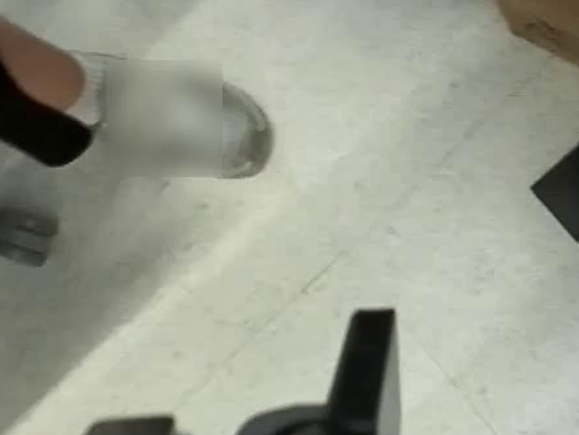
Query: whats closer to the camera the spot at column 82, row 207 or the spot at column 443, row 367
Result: spot at column 443, row 367
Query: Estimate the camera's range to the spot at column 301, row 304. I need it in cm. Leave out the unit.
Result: 105.1
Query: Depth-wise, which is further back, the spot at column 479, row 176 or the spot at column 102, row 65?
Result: spot at column 102, row 65
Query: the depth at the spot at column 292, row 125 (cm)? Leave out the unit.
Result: 111.2
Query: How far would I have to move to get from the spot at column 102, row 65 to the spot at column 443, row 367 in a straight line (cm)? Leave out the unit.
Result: 55.7
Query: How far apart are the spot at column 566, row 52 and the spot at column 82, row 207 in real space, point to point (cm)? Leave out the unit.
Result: 60.0
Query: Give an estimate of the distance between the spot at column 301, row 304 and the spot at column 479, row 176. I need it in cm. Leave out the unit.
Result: 23.7
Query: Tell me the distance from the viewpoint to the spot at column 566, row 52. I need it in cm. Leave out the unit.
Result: 96.9
